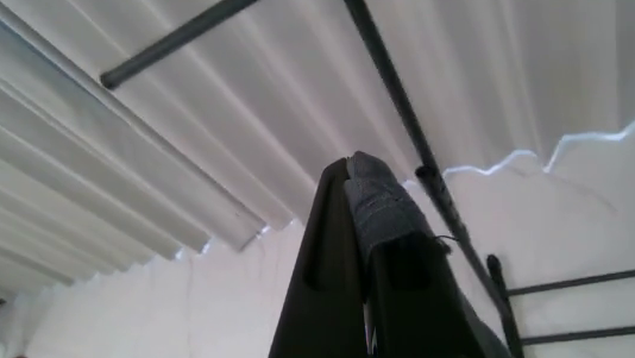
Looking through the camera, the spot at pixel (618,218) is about 114 cm away.
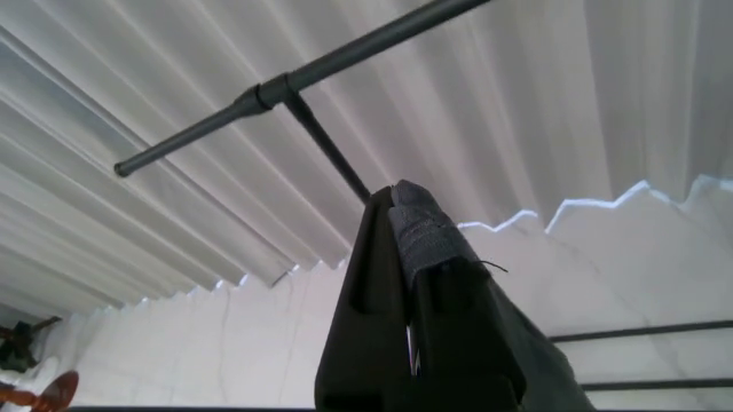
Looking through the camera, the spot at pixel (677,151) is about 111 cm away.
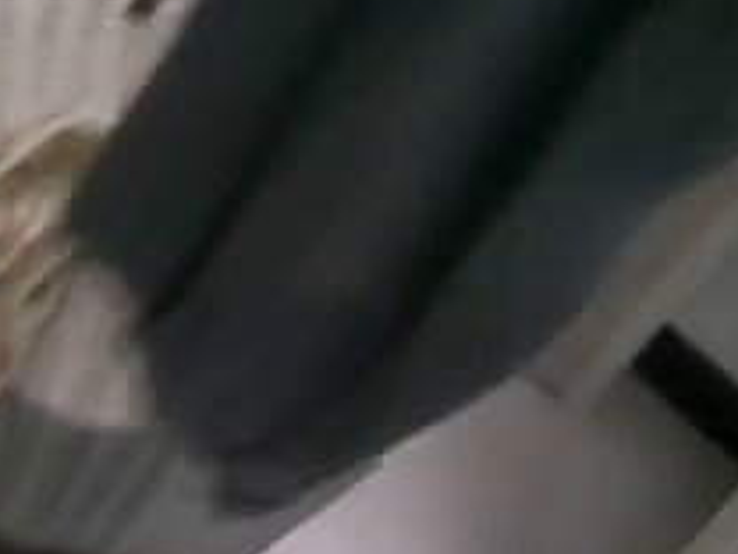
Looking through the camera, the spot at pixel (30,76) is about 90 cm away.
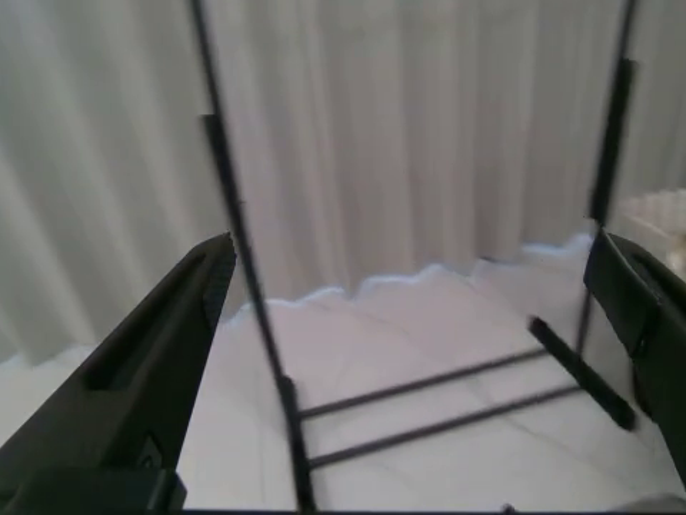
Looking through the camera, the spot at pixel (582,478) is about 91 cm away.
